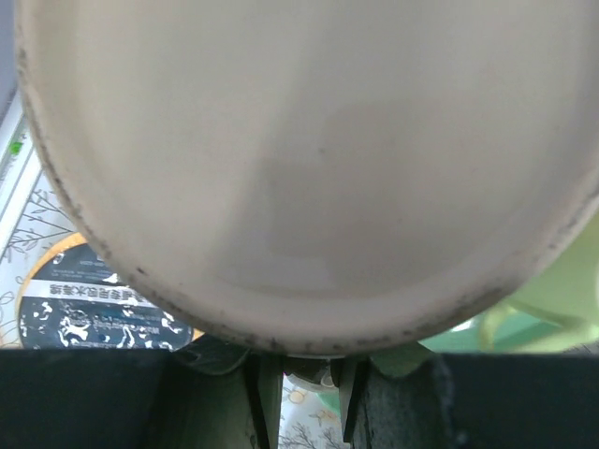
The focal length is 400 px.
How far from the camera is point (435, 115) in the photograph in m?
0.082

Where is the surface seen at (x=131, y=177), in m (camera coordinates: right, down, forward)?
(-0.035, -0.010, 0.086)

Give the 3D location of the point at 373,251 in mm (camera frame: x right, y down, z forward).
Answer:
(15, 5, 81)

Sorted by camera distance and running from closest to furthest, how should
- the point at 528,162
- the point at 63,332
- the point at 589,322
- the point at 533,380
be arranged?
the point at 533,380 < the point at 528,162 < the point at 589,322 < the point at 63,332

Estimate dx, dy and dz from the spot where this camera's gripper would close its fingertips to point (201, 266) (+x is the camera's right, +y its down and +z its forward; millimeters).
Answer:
(-24, -12, -66)

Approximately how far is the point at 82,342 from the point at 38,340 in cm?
2.3

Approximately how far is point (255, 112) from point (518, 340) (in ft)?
0.951

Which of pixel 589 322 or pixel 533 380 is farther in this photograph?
pixel 589 322

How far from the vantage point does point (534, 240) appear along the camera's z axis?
71 millimetres

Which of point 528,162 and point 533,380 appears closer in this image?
point 533,380

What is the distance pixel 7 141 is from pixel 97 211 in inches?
11.15

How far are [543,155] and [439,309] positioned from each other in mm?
37

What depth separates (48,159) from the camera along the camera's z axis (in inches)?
3.17

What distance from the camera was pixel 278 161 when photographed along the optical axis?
8.5 centimetres

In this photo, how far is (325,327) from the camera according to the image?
74 millimetres

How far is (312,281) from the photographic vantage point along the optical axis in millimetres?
82

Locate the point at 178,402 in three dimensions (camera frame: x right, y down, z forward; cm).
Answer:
(-1.0, 1.4, 3.2)

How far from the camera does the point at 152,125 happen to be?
0.286ft

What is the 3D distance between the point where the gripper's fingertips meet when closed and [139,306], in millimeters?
129

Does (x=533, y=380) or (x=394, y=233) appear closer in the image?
(x=533, y=380)

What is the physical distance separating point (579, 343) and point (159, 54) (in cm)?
23.6

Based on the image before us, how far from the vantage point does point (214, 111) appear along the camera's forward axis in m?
0.087

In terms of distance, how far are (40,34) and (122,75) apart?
0.63 inches

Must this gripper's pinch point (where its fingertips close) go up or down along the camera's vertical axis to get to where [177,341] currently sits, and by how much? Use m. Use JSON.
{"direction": "down", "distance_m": 0.048}

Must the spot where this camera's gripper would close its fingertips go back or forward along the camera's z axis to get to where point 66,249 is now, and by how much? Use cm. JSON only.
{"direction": "forward", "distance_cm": 7.7}

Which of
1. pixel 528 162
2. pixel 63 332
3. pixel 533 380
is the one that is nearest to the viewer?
pixel 533 380

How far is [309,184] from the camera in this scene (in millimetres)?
84
